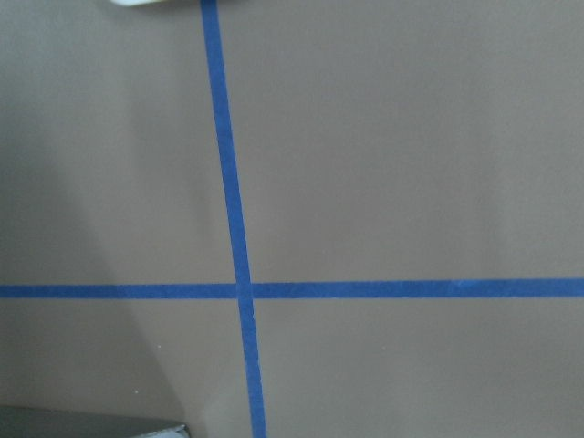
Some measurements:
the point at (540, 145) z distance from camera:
8.0 inches.
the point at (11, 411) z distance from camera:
12.8 inches.
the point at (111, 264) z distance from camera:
11.2 inches.
